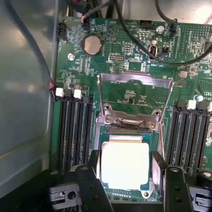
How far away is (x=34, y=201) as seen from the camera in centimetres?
8.4

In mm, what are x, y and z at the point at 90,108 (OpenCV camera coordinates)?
(-17, 3, 198)

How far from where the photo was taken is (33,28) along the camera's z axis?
6.15 inches

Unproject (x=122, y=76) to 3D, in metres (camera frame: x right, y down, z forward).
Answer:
(0.013, -0.024, 0.138)

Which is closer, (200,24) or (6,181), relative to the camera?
(6,181)

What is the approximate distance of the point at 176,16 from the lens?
0.625ft

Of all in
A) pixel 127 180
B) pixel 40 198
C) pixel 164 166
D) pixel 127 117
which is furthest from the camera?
pixel 127 117

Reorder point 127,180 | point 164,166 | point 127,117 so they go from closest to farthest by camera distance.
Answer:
1. point 164,166
2. point 127,180
3. point 127,117

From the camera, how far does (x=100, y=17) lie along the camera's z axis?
0.193 metres

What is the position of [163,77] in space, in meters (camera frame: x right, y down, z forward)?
(0.062, -0.030, 0.186)

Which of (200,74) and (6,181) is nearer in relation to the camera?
(6,181)

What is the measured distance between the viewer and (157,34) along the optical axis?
0.183m

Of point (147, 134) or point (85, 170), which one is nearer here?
point (85, 170)

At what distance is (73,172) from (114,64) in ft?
0.409

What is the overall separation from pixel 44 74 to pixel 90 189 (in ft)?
0.454

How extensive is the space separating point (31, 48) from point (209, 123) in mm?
191

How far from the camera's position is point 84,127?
8.03 inches

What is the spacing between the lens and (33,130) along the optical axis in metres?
0.177

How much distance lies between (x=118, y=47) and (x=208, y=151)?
150 mm

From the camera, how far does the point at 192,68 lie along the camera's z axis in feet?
0.590

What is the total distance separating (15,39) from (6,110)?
56 mm

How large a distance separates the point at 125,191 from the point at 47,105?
135 mm

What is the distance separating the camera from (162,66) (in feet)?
0.607
